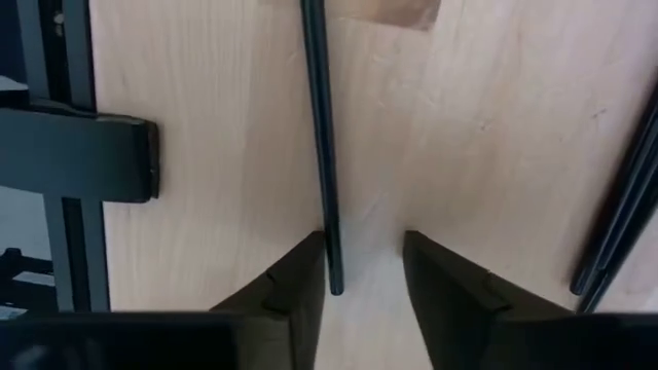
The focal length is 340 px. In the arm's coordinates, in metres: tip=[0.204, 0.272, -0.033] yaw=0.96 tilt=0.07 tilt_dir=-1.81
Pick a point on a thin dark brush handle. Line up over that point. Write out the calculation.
Thin dark brush handle: at (314, 21)
Where the gripper would land: (363, 244)
Gap right in the image ≈ -0.014 m
Gap up in the image ≈ 0.065 m
Image right, in the arm's axes = (cos(yaw), sin(yaw)) = (cos(0.96), sin(0.96)) = (0.574, 0.819)
Image up, in the arm's axes = (-sin(yaw), cos(yaw)) = (-0.819, 0.574)
Move = gap right × image right + gap up × image up = -0.014 × (0.574, 0.819) + 0.065 × (-0.819, 0.574) = (-0.061, 0.026) m
New position = tip + move = (0.204, 0.272) + (-0.061, 0.026) = (0.143, 0.298) m
Length of the move = √((-0.061)² + 0.026²) = 0.066 m
Lined up before the move (within 0.02 m)? 0.066 ≥ 0.02, so no
